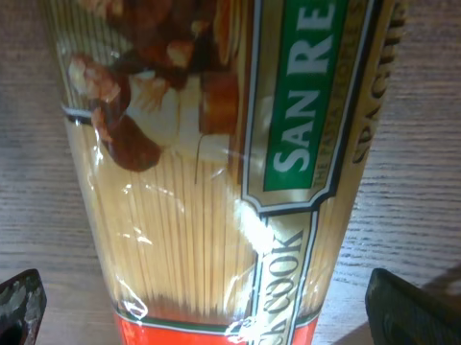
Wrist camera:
> How far left or right of the fingertips is the green label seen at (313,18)?
0.021 m to the right
